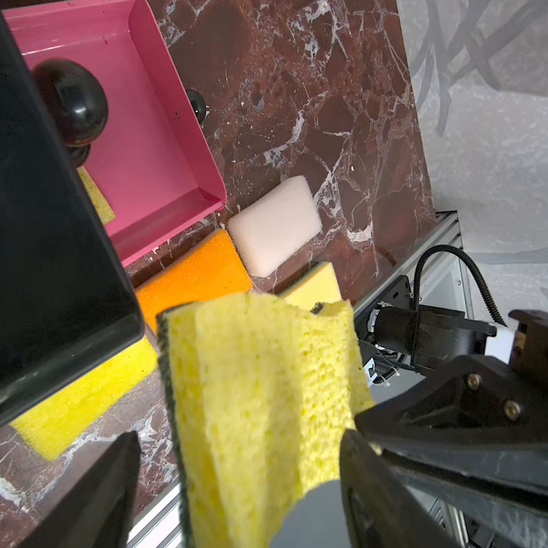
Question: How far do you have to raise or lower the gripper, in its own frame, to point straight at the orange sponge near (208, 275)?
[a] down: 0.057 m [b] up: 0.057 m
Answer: [a]

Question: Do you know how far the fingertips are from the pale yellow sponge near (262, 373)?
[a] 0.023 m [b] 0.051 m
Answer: [a]

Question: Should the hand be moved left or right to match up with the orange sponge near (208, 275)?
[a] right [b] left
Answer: [b]

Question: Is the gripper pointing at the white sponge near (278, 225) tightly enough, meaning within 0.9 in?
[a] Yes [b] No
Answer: [b]

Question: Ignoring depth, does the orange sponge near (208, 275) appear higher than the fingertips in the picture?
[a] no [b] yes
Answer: [b]

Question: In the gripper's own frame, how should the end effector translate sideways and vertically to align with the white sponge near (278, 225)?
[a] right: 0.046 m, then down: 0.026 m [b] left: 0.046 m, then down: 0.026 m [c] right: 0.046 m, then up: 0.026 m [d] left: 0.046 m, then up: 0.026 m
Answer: [a]

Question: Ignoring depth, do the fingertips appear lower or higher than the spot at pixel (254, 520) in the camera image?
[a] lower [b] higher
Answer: [b]

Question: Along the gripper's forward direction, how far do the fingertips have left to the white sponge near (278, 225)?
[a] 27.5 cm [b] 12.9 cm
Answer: [a]

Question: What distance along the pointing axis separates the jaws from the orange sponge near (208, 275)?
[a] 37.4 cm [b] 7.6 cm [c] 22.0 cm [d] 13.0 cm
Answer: [c]

